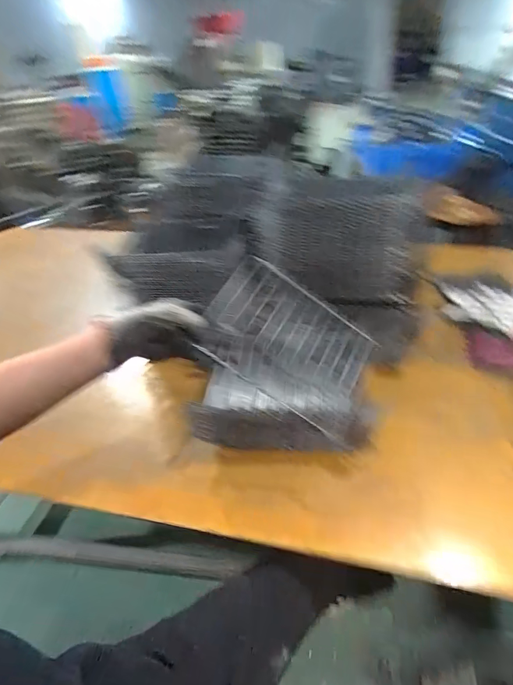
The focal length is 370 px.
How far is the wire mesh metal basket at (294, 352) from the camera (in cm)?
56.9
